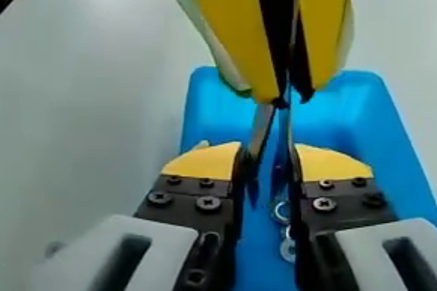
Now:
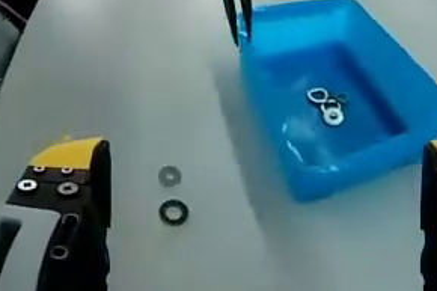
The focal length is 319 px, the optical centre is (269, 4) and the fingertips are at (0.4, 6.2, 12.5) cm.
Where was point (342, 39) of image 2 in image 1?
[350, 127]
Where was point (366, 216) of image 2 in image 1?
out of view
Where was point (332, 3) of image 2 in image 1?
[352, 80]
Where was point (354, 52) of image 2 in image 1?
[360, 144]
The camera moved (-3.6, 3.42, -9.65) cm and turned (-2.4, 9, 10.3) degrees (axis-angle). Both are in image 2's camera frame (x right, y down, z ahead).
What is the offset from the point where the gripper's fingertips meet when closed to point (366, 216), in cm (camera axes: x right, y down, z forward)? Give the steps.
Match in image 1: out of view, so can't triangulate
Estimated depth ≈ 16.8 cm
Right of the camera ≈ 6.4 cm
Down from the camera ≈ 13.9 cm
Offset = (right, down, depth) − fingertips = (6.4, 13.9, 16.8) − (0.4, 6.2, 12.5) = (6.0, 7.7, 4.3) cm
Would closing now pinch that exact spot? no
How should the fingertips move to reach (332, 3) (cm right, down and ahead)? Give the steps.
Match in image 1: (352, 80)
Lens distortion: small
Corrected for the turn = (352, 80) rotated by (2.4, -9, -10.3) degrees = (310, 53)
Shift in y = 53 − 3 = 50 px
Pixels from centre = 53 − 4 = 49 px
Depth = (focal length × move down − pixels from centre × move ahead) ÷ shift = (319 × 3.42 − 49 × (-9.65)) ÷ 50 = (1090.98 − (-472.85)) ÷ 50 = 1563.83 ÷ 50 = 31.3 cm
Right of the camera = (x − centre x) × depth ÷ focal length = (332 − 269) × 31.3 ÷ 319 = 6.2 cm
Down from the camera = (y − centre y) × depth ÷ focal length = (3 − 4) × 31.3 ÷ 319 = -0.1 cm
Offset = (right, down, depth) − fingertips = (6.2, -0.1, 31.3) − (0.4, 6.2, 12.5) = (5.8, -6.3, 18.8) cm
Would closing now pinch that exact spot? no
